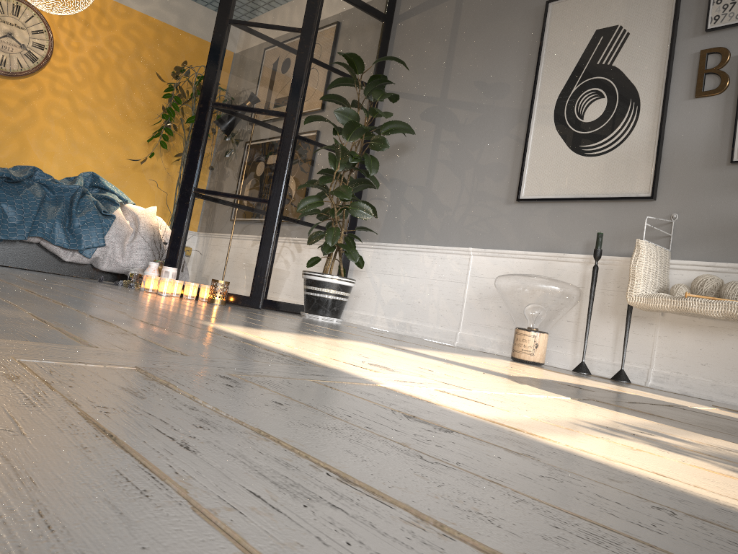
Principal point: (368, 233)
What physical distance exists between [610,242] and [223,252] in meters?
2.20

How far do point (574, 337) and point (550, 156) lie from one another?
1.02m

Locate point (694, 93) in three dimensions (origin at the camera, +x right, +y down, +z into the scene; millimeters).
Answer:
(1567, -673, 3070)

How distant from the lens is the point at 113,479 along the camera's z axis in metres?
0.43

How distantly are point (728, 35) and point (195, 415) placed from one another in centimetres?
319

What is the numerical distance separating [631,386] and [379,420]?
7.26ft

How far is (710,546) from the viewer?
53cm

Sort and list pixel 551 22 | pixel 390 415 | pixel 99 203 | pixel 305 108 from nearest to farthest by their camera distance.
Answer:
1. pixel 390 415
2. pixel 551 22
3. pixel 99 203
4. pixel 305 108

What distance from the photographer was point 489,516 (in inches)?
19.8

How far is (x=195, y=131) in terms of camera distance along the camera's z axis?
398cm

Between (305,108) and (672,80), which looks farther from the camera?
(305,108)

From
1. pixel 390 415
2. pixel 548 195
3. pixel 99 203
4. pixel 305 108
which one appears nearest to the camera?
pixel 390 415

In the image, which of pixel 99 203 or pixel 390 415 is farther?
pixel 99 203

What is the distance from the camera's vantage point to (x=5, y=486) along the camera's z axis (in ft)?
1.27

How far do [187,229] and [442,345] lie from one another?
1693mm

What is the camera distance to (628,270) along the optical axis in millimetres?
3137

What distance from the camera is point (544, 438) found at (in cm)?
94

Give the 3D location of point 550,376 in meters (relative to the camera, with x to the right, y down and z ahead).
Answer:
(0.69, 0.54, 2.43)

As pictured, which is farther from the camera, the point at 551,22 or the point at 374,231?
the point at 374,231

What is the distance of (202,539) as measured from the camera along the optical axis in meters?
0.36

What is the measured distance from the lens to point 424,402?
1.09 meters

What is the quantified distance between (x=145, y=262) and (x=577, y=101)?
282 cm

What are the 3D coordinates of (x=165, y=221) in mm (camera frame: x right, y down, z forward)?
(-2111, -127, 6611)
